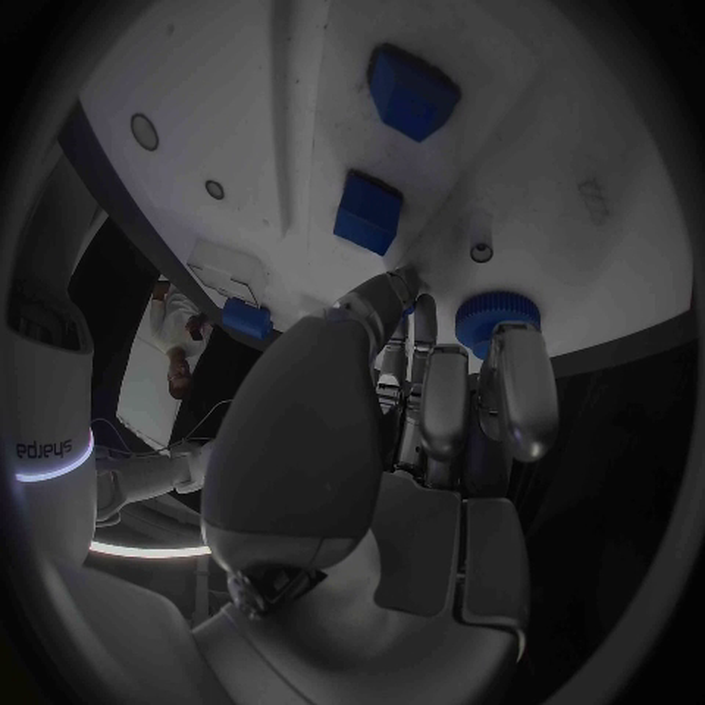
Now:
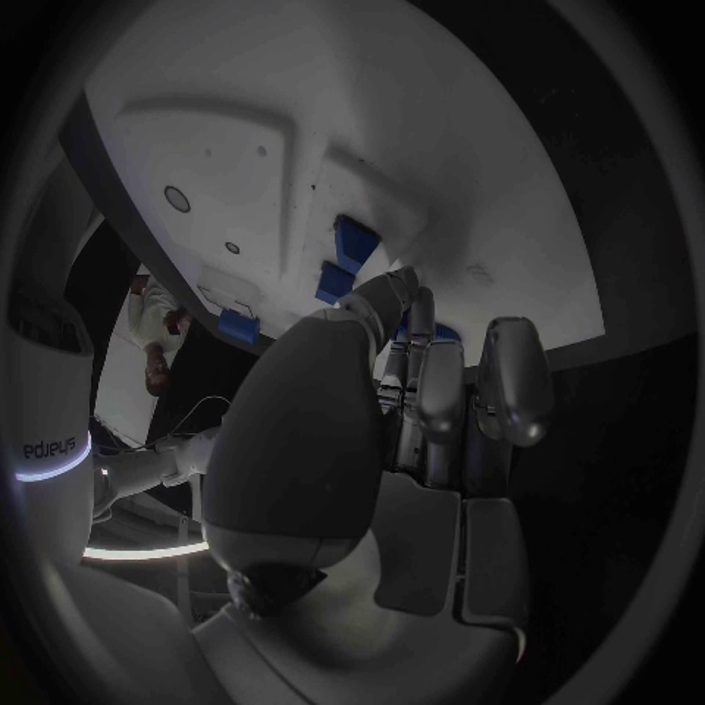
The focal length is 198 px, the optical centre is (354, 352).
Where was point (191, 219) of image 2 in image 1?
[165, 161]
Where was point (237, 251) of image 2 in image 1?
[221, 195]
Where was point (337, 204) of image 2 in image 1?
[368, 28]
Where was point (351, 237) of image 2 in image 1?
[402, 71]
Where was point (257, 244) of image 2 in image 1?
[244, 171]
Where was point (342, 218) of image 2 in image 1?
[380, 56]
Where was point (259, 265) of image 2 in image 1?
[252, 213]
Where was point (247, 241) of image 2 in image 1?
[230, 171]
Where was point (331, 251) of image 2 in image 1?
[358, 147]
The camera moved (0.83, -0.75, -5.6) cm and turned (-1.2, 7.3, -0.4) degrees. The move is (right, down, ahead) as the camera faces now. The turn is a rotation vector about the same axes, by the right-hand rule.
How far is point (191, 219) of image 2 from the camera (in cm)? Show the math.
Same point in image 1: (165, 161)
Lens distortion: too large to triangulate
Depth by eye ≈ 9.6 cm
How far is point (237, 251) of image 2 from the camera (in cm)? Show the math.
Same point in image 1: (221, 195)
Lens distortion: too large to triangulate
Depth by eye ≈ 12.2 cm
